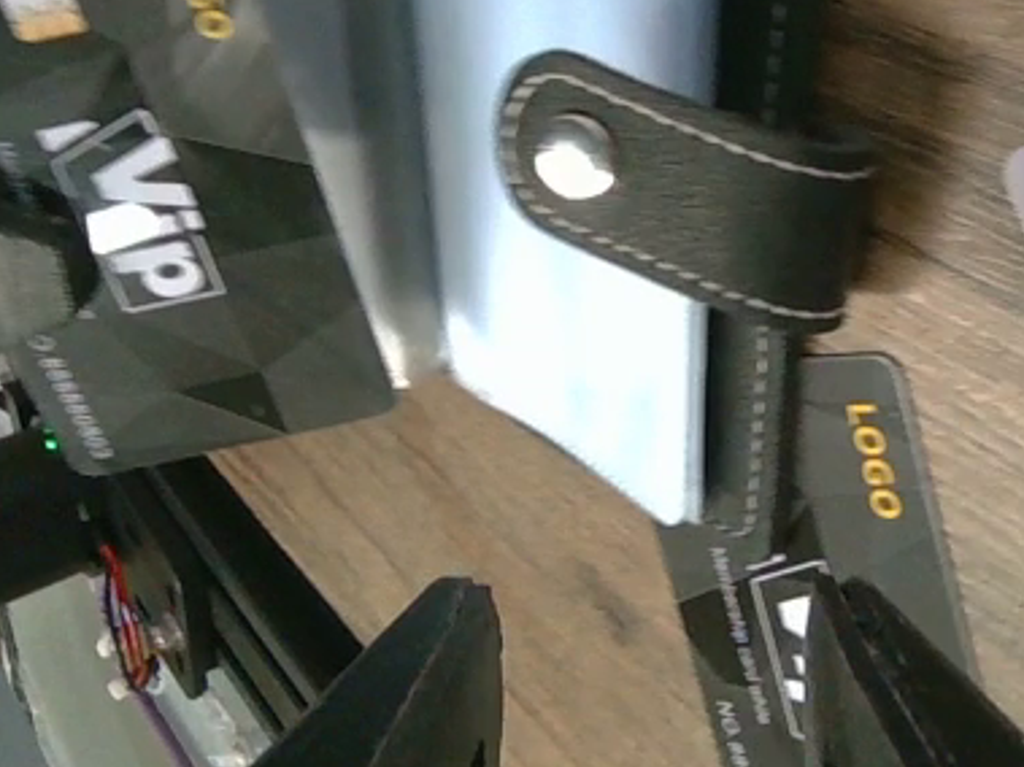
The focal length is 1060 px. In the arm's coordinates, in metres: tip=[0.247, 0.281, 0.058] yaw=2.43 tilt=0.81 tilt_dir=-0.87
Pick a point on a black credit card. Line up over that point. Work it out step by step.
Black credit card: at (85, 44)
Spot straight below the gripper: (932, 463)
Offset right in the picture ≈ -0.102 m
Offset up in the picture ≈ 0.046 m
Picture right, in the arm's axes = (cos(yaw), sin(yaw)) = (cos(2.43), sin(2.43)) = (-0.757, 0.653)
Picture up, in the arm's axes = (-sin(yaw), cos(yaw)) = (-0.653, -0.757)
Move = offset right × picture right + offset up × picture up = -0.102 × (-0.757, 0.653) + 0.046 × (-0.653, -0.757) = (0.047, -0.101) m
New position = tip + move = (0.247, 0.281) + (0.047, -0.101) = (0.294, 0.180) m
Length of the move = √(0.047² + (-0.101)²) = 0.111 m
Already lined up (within 0.02 m)? 0.111 ≥ 0.02, so no
